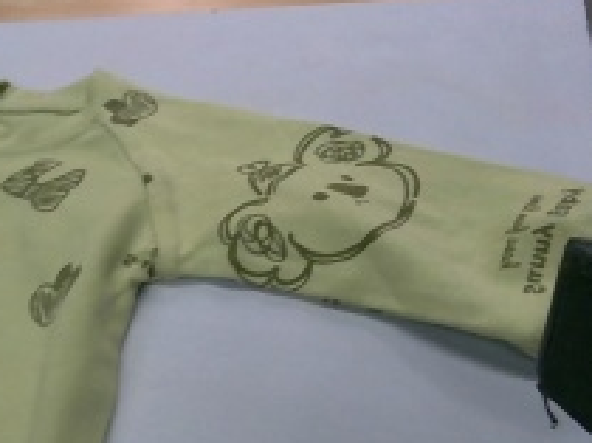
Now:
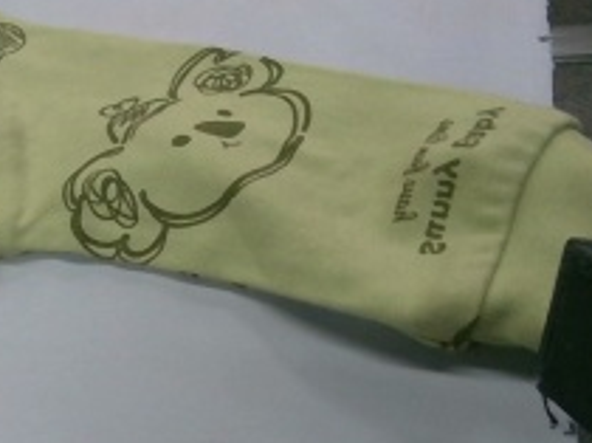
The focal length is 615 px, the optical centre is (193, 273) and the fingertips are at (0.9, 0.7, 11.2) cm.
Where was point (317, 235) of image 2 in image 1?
[444, 274]
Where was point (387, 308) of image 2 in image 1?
[510, 329]
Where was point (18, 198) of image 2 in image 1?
[175, 233]
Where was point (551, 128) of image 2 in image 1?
out of view
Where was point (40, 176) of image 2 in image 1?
[192, 216]
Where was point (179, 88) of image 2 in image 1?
[302, 156]
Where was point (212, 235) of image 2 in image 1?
[352, 271]
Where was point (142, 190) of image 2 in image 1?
[290, 232]
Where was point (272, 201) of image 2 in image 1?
[405, 247]
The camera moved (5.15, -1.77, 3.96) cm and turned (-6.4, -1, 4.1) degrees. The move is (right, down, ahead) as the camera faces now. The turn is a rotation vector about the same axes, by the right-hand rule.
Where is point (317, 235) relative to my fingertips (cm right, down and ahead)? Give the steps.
In image 1: (444, 274)
Lens distortion: small
With the camera's turn undone = (444, 274) rotated by (6.4, 1, -4.1) degrees = (456, 186)
Shift in x = 456 - 317 = 139 px
Pixels from centre = 456 - 193 = 263 px
Depth = (focal length * move right - pixels from centre * move ahead) / shift = (615 * 5.15 - 263 * 3.96) / 139 = (3167.25 - 1041.48) / 139 = 2125.77 / 139 = 15.3 cm
Right of the camera = (x - centre x) * depth / focal length = (317 - 193) * 15.3 / 615 = 3.1 cm
Down from the camera = (y - centre y) * depth / focal length = (235 - 273) * 15.3 / 615 = -0.9 cm
Offset = (right, down, depth) - fingertips = (3.1, -0.9, 15.3) - (0.9, 0.7, 11.2) = (2.2, -1.6, 4.1) cm
Between the fingers? no
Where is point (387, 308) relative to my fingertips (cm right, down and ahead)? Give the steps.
In image 1: (510, 329)
Lens distortion: small
With the camera's turn undone = (510, 329) rotated by (6.4, 1, -4.1) degrees = (524, 237)
Shift in x = 524 - 387 = 137 px
Pixels from centre = 524 - 193 = 331 px
Depth = (focal length * move right - pixels from centre * move ahead) / shift = (615 * 5.15 - 331 * 3.96) / 137 = (3167.25 - 1310.76) / 137 = 1856.49 / 137 = 13.6 cm
Right of the camera = (x - centre x) * depth / focal length = (387 - 193) * 13.6 / 615 = 4.3 cm
Down from the camera = (y - centre y) * depth / focal length = (308 - 273) * 13.6 / 615 = 0.8 cm
Offset = (right, down, depth) - fingertips = (4.3, 0.8, 13.6) - (0.9, 0.7, 11.2) = (3.4, 0.1, 2.4) cm
Between the fingers? no
